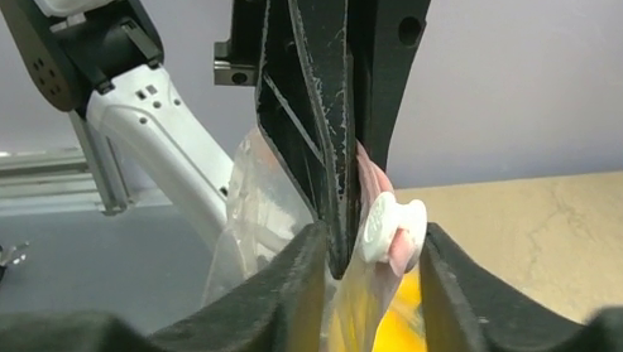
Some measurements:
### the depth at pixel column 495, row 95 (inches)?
The depth is 27.4 in.

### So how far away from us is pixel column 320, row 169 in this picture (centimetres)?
I'd estimate 18.6 cm.

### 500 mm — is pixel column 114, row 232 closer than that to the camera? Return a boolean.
False

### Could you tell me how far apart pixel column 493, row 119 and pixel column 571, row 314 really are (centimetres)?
Best guess: 27.8 cm.

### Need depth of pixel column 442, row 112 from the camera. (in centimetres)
Somewhere near 71.5 cm.

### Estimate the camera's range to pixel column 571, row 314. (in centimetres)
Estimated at 54.9 cm.

